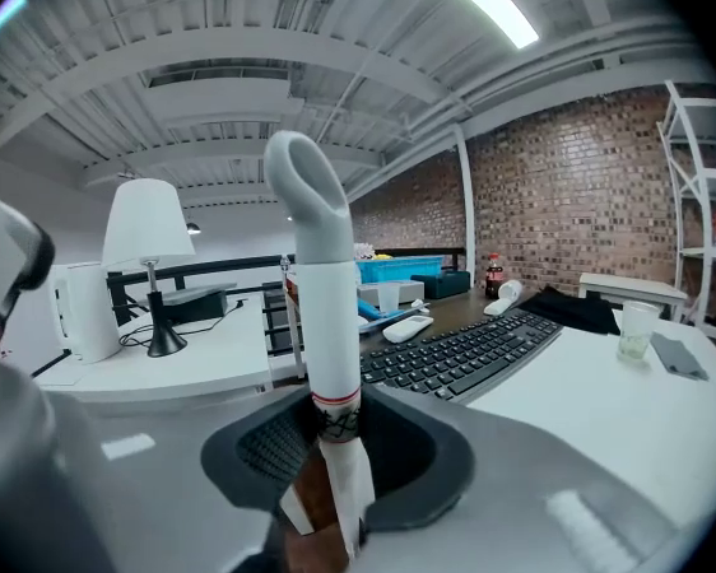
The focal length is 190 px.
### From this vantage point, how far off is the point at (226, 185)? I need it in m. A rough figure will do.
Maybe 3.57 meters.

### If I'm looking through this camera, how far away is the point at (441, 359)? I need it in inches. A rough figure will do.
Roughly 10 inches.

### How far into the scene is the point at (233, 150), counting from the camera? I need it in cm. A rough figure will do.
The camera is 220 centimeters from the point at (233, 150).

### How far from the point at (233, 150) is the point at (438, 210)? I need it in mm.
My estimate is 3167 millimeters.

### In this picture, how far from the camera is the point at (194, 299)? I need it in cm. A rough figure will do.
Estimated at 50 centimeters.

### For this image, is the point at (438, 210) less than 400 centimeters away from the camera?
Yes.

